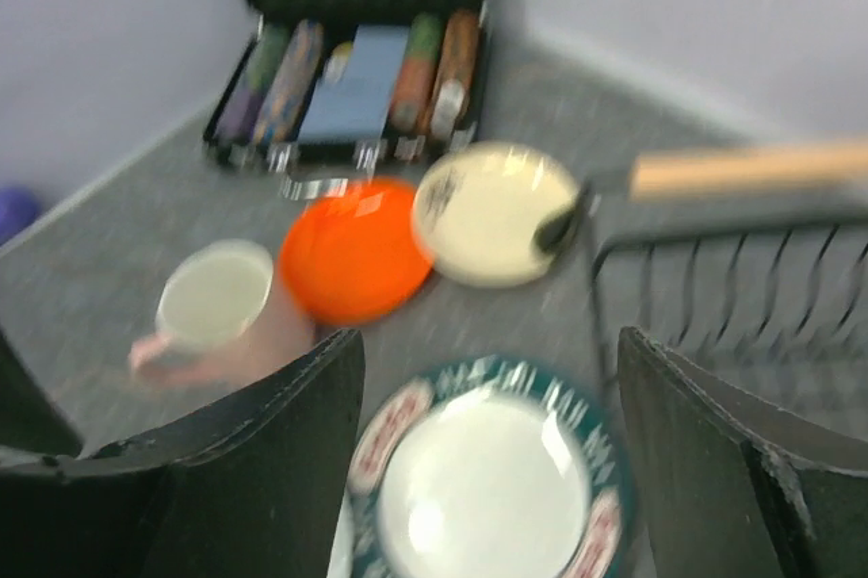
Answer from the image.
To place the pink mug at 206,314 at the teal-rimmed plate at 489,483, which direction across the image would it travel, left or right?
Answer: right
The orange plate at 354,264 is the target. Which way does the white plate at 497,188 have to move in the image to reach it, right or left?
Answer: left
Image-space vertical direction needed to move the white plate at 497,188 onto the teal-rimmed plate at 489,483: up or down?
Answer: down
